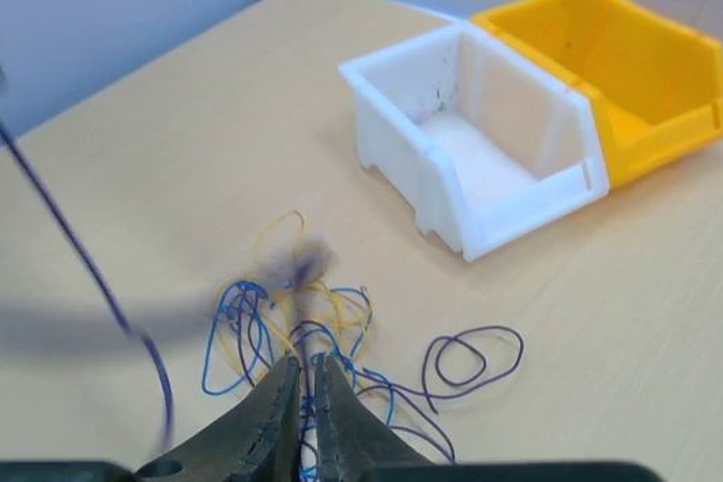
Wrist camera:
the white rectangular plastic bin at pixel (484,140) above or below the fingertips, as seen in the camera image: above
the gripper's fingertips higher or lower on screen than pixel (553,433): higher
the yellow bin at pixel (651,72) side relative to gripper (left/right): right
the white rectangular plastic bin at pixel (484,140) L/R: right
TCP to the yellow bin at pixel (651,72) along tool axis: 33.2 centimetres
